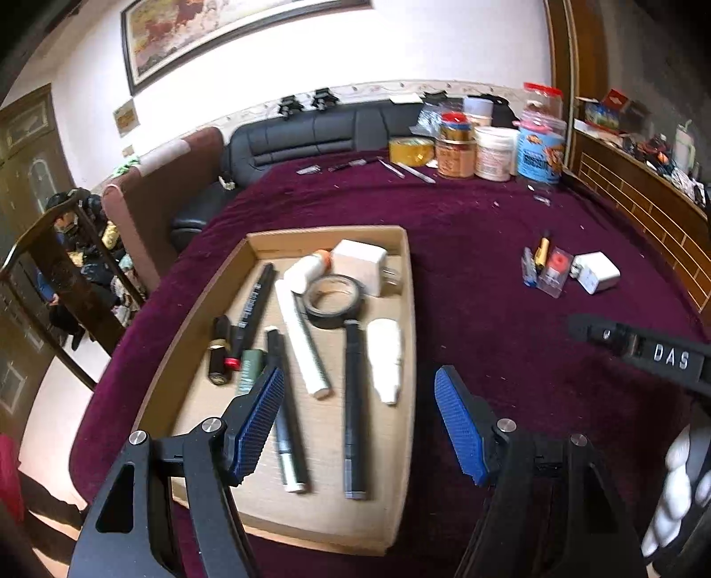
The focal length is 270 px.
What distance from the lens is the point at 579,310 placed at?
224 millimetres

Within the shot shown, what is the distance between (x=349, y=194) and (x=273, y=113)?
1.446m

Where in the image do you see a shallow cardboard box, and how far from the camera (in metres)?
[407, 311], 0.221 metres

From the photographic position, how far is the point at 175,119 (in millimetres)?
1344

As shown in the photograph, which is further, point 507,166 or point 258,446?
point 507,166

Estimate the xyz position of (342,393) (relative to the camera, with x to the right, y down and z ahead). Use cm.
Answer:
(-1.1, 7.1, 19.9)

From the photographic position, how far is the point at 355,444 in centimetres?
16.2

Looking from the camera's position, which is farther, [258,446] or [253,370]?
[253,370]

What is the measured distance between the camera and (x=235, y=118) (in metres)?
1.404

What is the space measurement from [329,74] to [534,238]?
5.324ft

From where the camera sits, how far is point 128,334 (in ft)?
0.875

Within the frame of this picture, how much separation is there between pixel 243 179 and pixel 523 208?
1.507 meters

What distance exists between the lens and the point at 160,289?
32.8 centimetres

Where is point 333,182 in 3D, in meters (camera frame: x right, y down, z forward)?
(-0.048, -0.242, 0.525)

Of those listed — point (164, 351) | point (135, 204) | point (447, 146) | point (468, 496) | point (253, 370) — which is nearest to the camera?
point (468, 496)

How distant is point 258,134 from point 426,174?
1.298 metres

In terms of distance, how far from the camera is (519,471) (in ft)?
0.171

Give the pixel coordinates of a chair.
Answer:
(58, 276)

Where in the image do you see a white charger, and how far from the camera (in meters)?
(362,267), 0.254 meters

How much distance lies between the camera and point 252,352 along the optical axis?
220mm

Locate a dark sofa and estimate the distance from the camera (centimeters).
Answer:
(311, 134), 130.1 centimeters

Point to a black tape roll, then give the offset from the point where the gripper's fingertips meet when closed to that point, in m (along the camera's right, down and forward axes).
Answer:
(333,300), offset (-0.023, -0.034, 0.141)

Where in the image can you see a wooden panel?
(645, 209)
